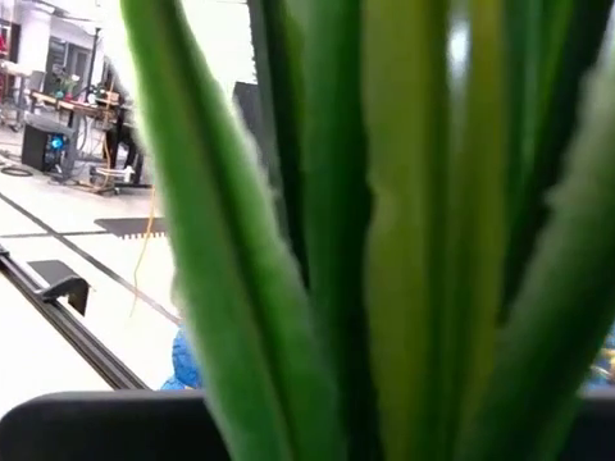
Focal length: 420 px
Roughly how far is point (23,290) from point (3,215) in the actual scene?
Just about 129.0 in.
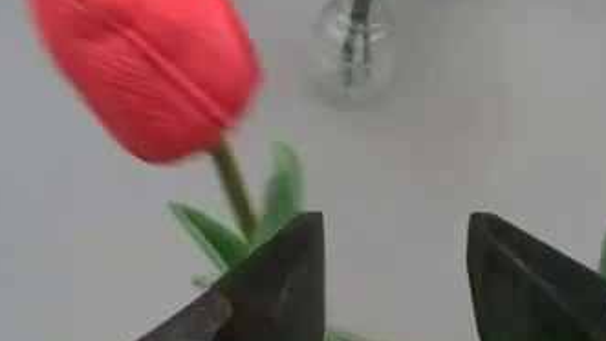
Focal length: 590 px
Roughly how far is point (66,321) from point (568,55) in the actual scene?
Just about 20.0 in.
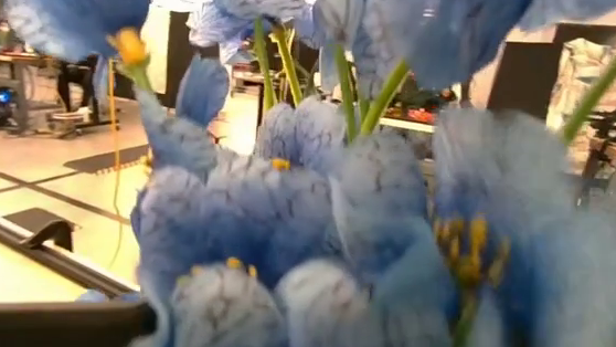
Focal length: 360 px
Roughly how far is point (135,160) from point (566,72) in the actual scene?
Just about 197.9 in.
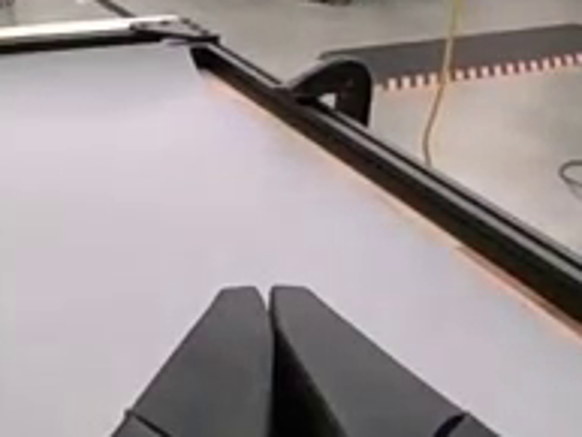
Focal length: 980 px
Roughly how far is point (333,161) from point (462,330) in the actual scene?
Just about 7.9 in.
